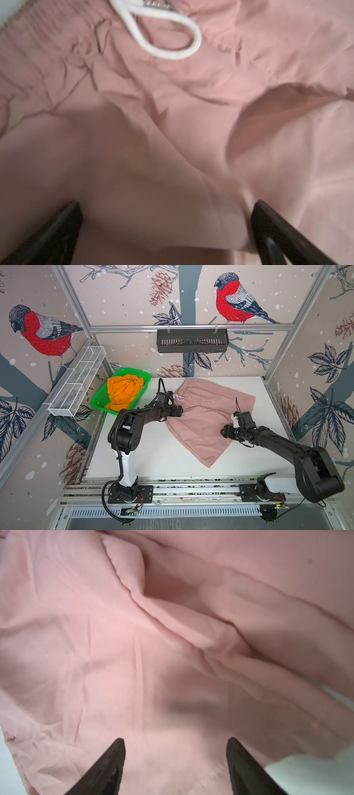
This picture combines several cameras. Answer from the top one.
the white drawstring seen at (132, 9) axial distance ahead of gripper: 77 mm.
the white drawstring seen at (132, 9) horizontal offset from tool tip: Left: 21 mm.
